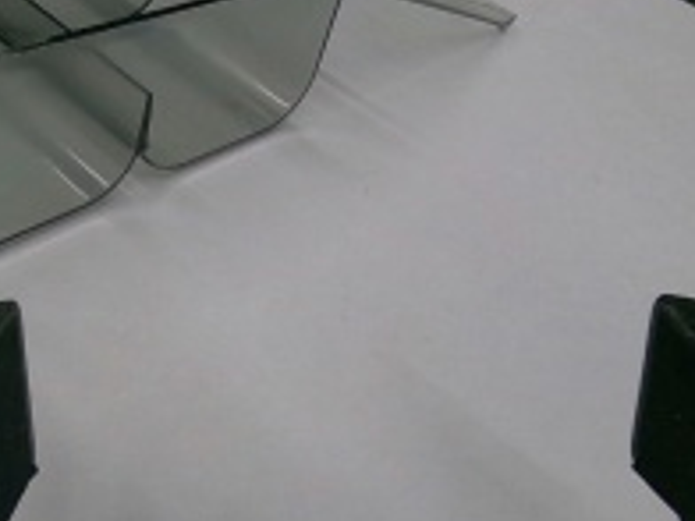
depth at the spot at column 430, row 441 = 150 millimetres.
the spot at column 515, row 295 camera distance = 190 millimetres.
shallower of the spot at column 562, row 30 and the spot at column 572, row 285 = The spot at column 572, row 285.
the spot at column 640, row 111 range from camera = 283 millimetres.
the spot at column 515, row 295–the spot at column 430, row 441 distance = 53 millimetres.
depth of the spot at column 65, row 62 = 131 millimetres.
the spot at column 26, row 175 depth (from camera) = 143 millimetres.
